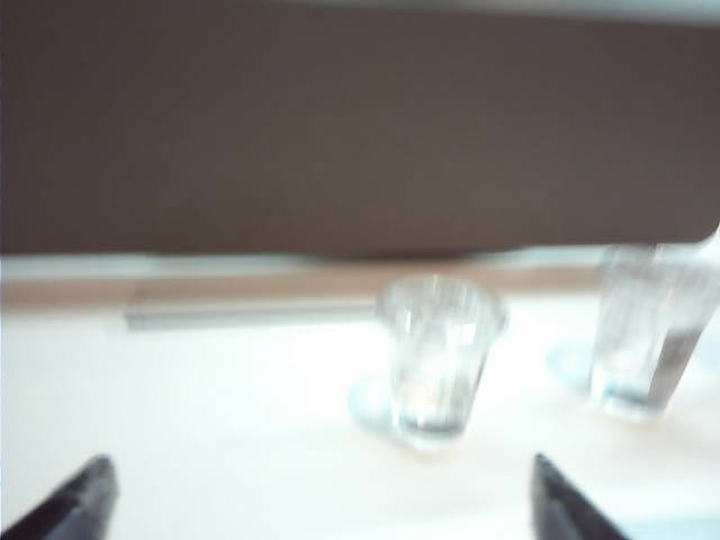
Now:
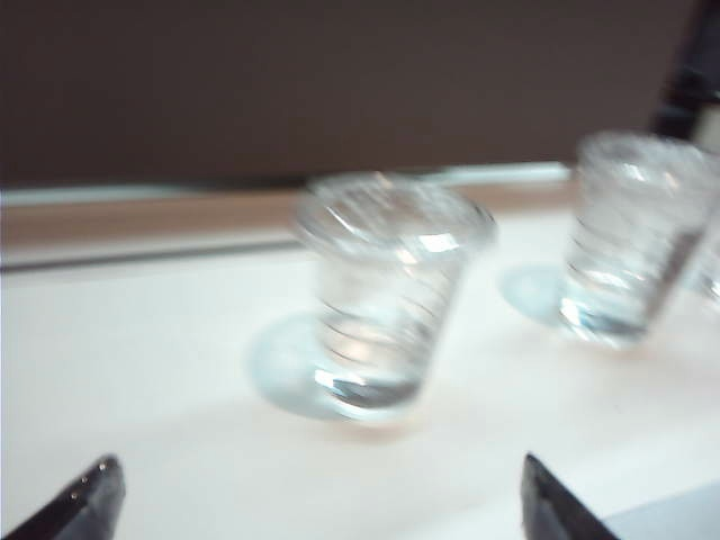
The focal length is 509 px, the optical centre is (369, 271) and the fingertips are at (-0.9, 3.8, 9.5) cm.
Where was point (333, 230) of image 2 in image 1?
[397, 313]
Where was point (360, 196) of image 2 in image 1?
[418, 291]
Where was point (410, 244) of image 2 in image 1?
[448, 328]
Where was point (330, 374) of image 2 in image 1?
[399, 411]
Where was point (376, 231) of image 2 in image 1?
[425, 317]
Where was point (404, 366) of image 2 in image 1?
[448, 410]
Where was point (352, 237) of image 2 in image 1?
[409, 320]
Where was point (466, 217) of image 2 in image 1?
[490, 310]
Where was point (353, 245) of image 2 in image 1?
[410, 326]
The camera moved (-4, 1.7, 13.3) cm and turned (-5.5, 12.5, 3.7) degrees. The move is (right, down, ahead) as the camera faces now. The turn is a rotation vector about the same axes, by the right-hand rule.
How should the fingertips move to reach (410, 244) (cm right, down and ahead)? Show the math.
Match in image 1: (448, 328)
Lens distortion: small
Without the rotation = (448, 328) rotated by (5.5, -12.5, -3.7) degrees = (338, 277)
Shift in x = 338 − 410 = -72 px
Pixels from centre = 338 − 369 = -31 px
Depth = (focal length × move right − pixels from centre × move ahead) / shift = (509 × (-4) − (-31) × 13.3) / (-72) = (-2036 − (-412.3)) / (-72) = -1623.7 / (-72) = 22.6 cm
Right of the camera = (x − centre x) × depth / focal length = (410 − 369) × 22.6 / 509 = 1.8 cm
Down from the camera = (y − centre y) × depth / focal length = (244 − 271) × 22.6 / 509 = -1.2 cm
From the fingertips = (right, down, depth) − fingertips = (1.8, -1.2, 22.6) − (-0.9, 3.8, 9.5) = (2.7, -5.0, 13.1) cm
Would the fingertips close on that exact spot? no
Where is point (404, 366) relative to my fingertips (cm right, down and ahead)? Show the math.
Match in image 1: (448, 410)
Lens distortion: small
Without the rotation = (448, 410) rotated by (5.5, -12.5, -3.7) degrees = (343, 356)
Shift in x = 343 − 404 = -61 px
Pixels from centre = 343 − 369 = -26 px
Depth = (focal length × move right − pixels from centre × move ahead) / shift = (509 × (-4) − (-26) × 13.3) / (-61) = (-2036 − (-345.8)) / (-61) = -1690.2 / (-61) = 27.7 cm
Right of the camera = (x − centre x) × depth / focal length = (404 − 369) × 27.7 / 509 = 1.9 cm
Down from the camera = (y − centre y) × depth / focal length = (366 − 271) × 27.7 / 509 = 5.2 cm
From the fingertips = (right, down, depth) − fingertips = (1.9, 5.2, 27.7) − (-0.9, 3.8, 9.5) = (2.8, 1.4, 18.2) cm
Would the fingertips close on that exact spot? no
